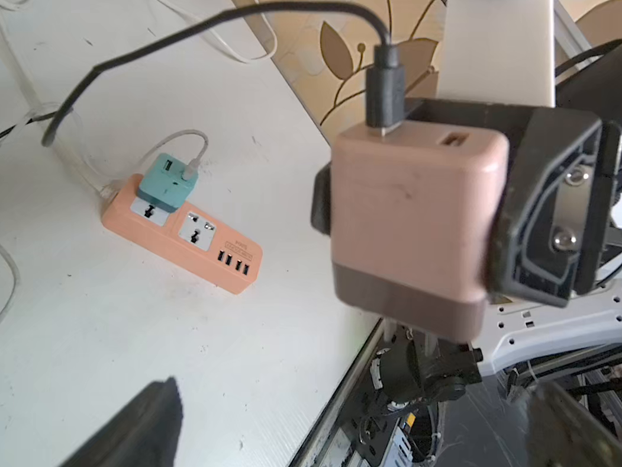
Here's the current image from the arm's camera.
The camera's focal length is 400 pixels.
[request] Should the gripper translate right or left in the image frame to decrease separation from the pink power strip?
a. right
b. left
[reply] b
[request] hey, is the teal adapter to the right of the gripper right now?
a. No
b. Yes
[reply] a
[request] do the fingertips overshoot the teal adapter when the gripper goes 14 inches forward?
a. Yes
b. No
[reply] a
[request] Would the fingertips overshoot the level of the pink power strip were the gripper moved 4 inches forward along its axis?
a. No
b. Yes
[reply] a
